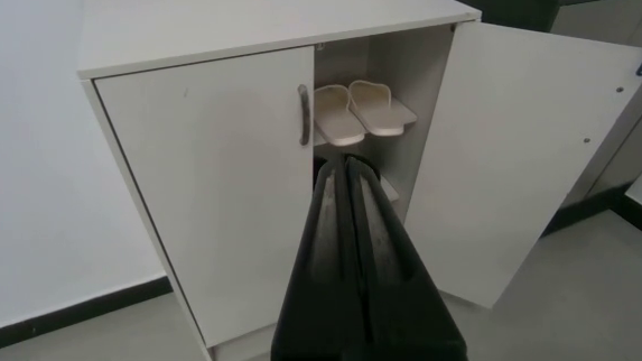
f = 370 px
<question>How much farther off is the spot at (369, 86) than the spot at (191, 91)? Report lengths in inches. Answer in JSON.</question>
<answer>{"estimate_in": 10.8}</answer>
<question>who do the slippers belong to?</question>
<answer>can't tell from the photo</answer>
<question>Of the two, the white slippers at (364, 107) and the spot at (610, 278), which one is farther back? Answer in JSON.</question>
<answer>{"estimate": "spot at (610, 278)"}</answer>
<question>Work out how far the white slippers at (364, 107) is from the spot at (46, 248). Report lengths in inches. Answer in JSON.</question>
<answer>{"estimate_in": 26.9}</answer>
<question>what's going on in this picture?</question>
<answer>a dark gripper is reaching toward a white cabinet with its right door open, showing a pair of pale slippers on a shelf inside.</answer>
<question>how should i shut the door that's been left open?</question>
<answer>push it gently inward by its outer edge, keeping the gripper clear of the opening.</answer>
